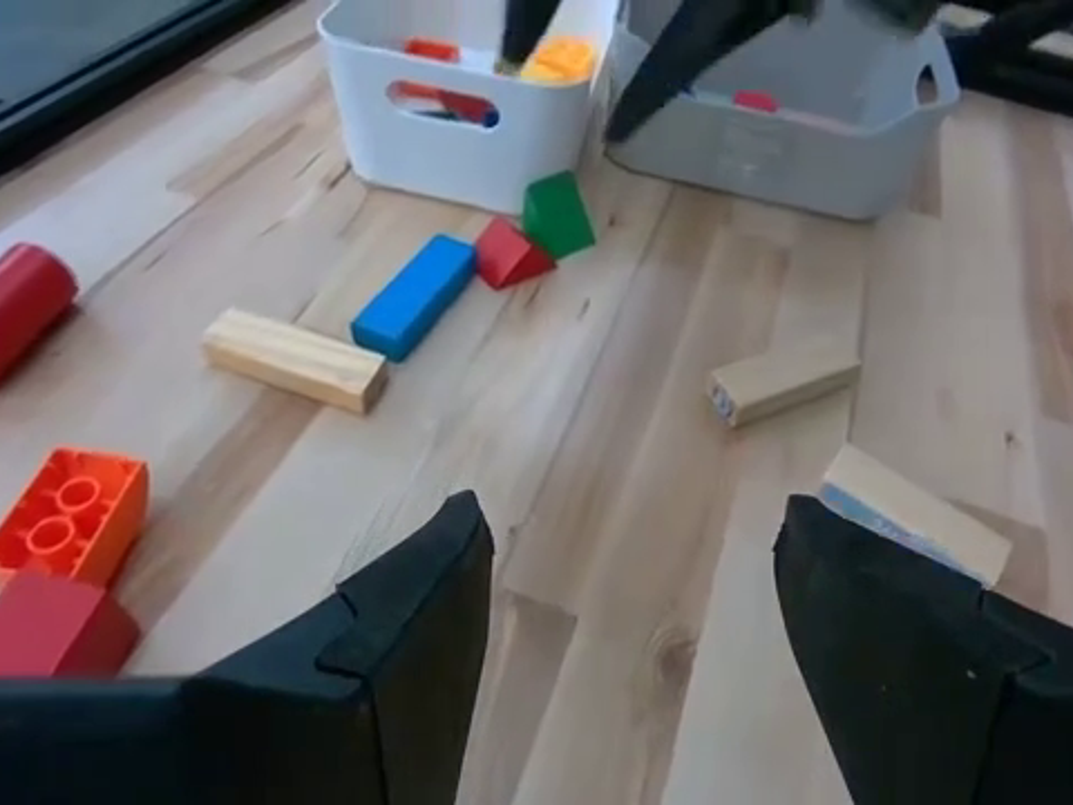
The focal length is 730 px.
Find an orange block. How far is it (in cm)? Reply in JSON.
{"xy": [57, 513], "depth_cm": 24.7}
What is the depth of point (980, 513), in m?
0.314
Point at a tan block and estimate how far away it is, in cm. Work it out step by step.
Position in the image: (293, 361)
Opposite edges: (207, 329), (381, 388)
Apparent size = √((381 - 207)² + (388 - 329)²) = 184 px
Real size ≈ 8.0 cm
Distance from the camera = focal length × real size / apparent size = 730 × 8.0 / 184 = 31.7 cm
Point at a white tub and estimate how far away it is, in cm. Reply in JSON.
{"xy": [448, 92], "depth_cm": 37.2}
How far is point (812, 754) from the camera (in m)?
0.241
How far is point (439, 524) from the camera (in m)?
0.093
